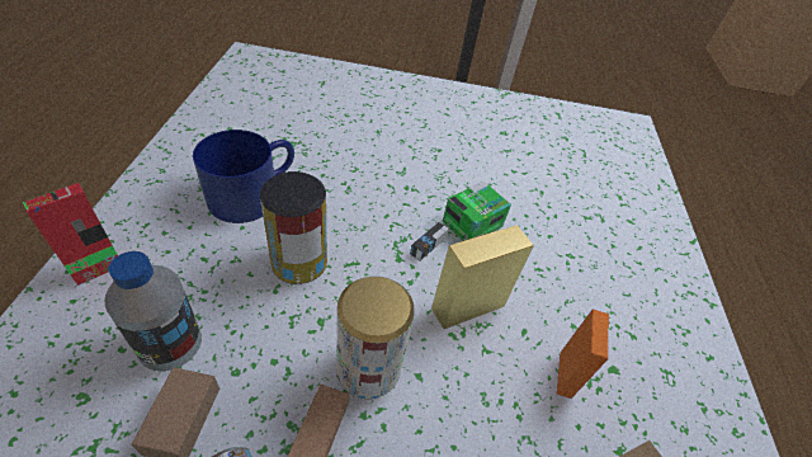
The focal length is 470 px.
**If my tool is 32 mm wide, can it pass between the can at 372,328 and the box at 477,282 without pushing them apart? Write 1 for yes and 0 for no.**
1

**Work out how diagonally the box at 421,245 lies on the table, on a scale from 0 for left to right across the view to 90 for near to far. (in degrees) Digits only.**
50

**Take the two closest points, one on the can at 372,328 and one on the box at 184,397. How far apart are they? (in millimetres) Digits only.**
112

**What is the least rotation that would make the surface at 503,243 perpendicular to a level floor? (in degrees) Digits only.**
90

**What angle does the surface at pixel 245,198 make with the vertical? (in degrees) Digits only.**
1

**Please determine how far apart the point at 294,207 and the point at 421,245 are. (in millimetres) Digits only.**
181

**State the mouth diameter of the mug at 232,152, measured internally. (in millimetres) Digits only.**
88

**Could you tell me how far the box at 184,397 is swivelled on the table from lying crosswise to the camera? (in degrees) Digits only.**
81

